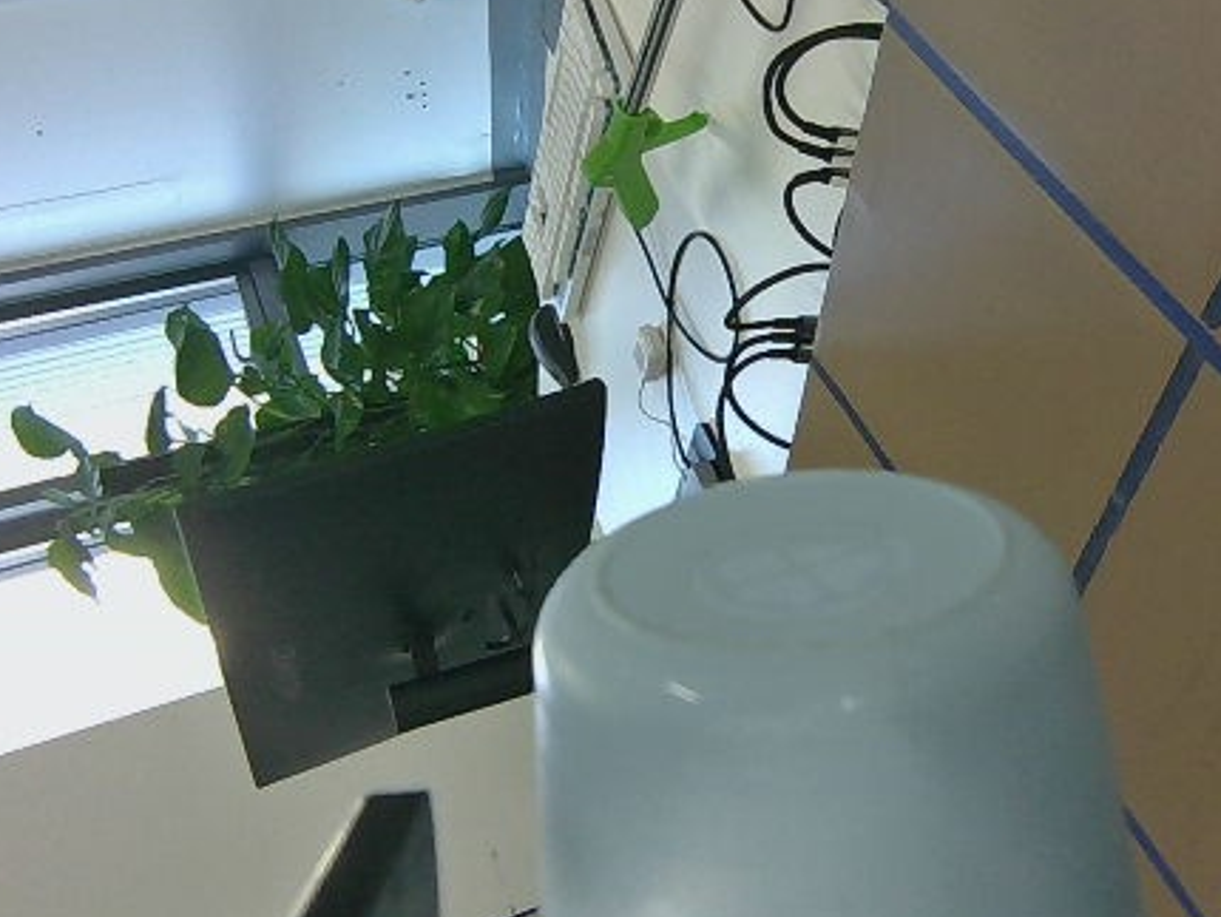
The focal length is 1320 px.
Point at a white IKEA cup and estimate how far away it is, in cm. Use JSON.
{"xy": [830, 793], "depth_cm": 11.5}
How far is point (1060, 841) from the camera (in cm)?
12.2
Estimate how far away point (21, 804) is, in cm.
233.8
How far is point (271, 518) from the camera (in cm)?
92.5
